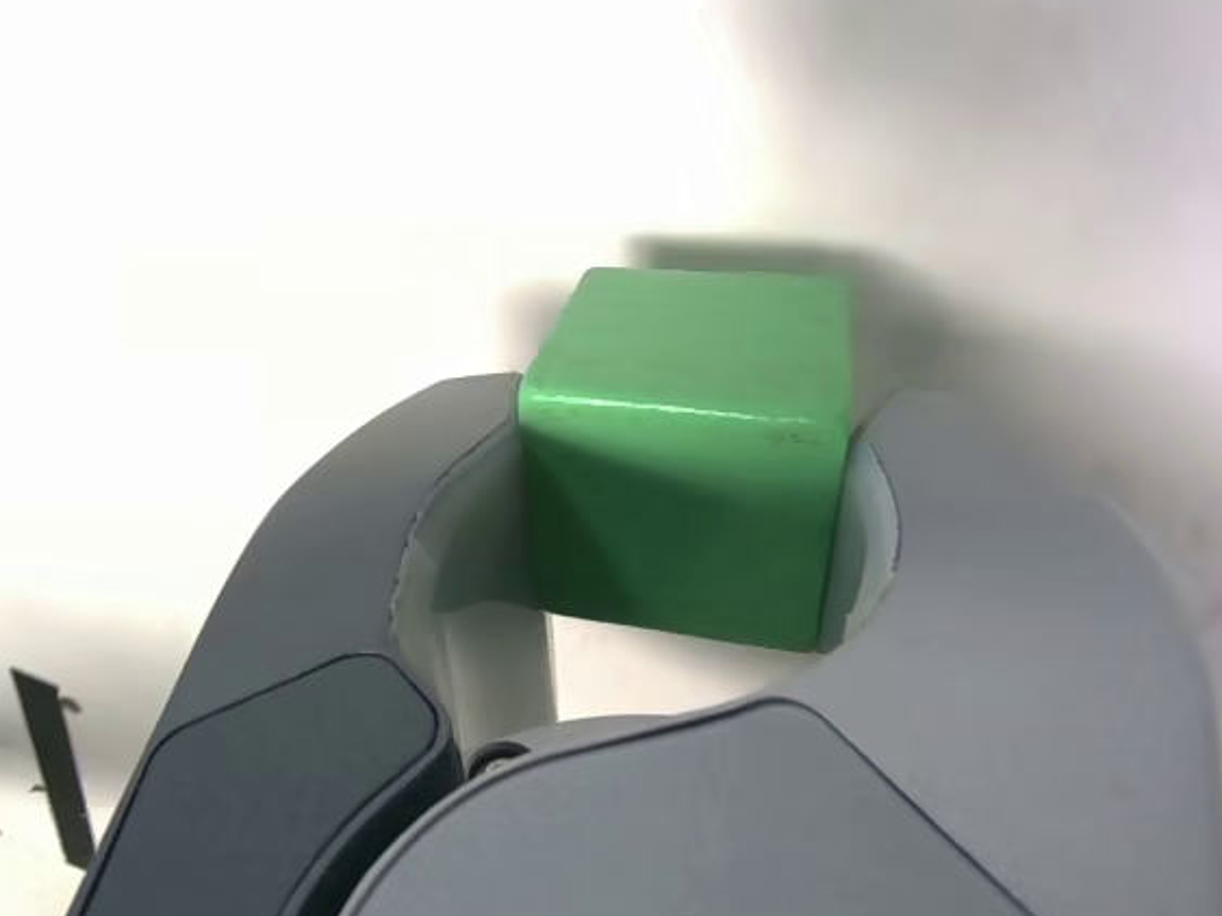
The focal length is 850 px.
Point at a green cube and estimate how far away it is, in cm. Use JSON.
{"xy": [695, 450], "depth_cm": 9.9}
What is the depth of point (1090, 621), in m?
0.066
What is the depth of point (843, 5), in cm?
12.8
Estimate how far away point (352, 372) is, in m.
0.192
